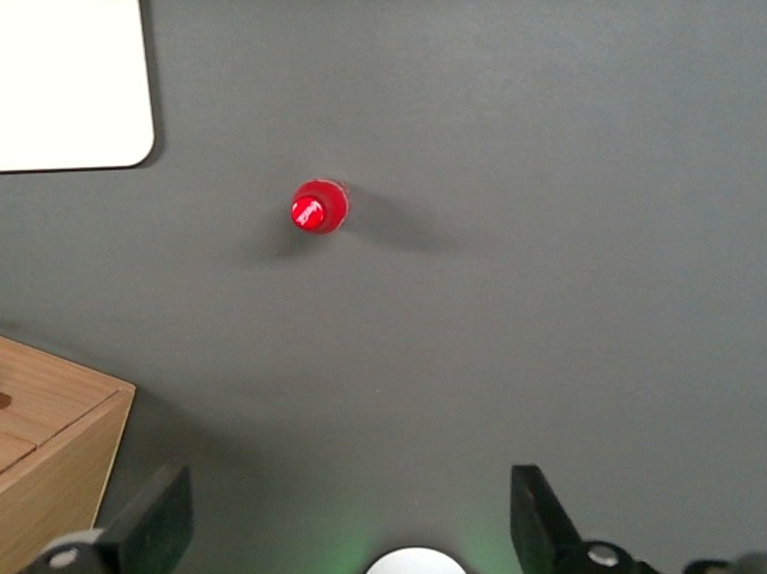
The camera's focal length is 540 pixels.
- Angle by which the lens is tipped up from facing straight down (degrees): 11
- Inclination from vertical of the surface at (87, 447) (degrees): 4
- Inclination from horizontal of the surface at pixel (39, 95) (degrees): 1
